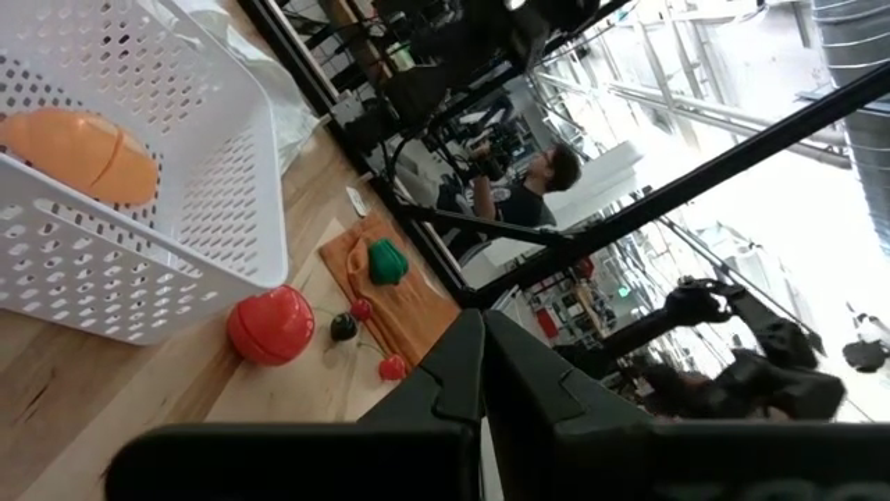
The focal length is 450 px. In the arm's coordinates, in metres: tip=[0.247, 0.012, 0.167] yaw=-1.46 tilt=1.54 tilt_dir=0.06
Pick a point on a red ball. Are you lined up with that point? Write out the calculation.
Red ball: pixel (270, 324)
Where the gripper would land, going straight down: below the picture
Gap right in the picture: about 0.012 m
Gap up in the picture: about 0.155 m
Picture right, in the arm's axes = (cos(yaw), sin(yaw)) = (cos(-1.46), sin(-1.46)) = (0.111, -0.994)
Picture up, in the arm's axes = (-sin(yaw), cos(yaw)) = (0.994, 0.111)
Move = gap right * picture right + gap up * picture up = 0.012 * (0.111, -0.994) + 0.155 * (0.994, 0.111) = (0.155, 0.005) m
New position = tip + move = (0.247, 0.012) + (0.155, 0.005) = (0.402, 0.017) m
Distance to move = sqrt(0.155^2 + 0.005^2) = 0.155 m
Lined up (within 0.02 m)? 0.155 >= 0.02, so no
